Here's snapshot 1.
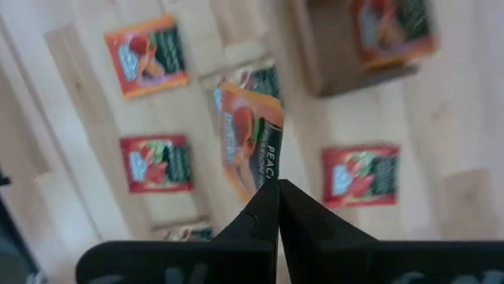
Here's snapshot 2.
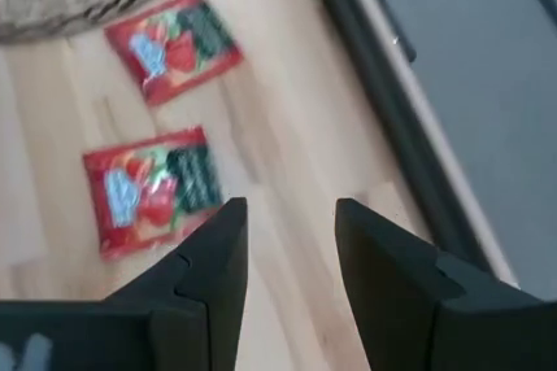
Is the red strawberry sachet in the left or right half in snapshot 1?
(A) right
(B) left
A
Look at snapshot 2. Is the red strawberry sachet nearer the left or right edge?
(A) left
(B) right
A
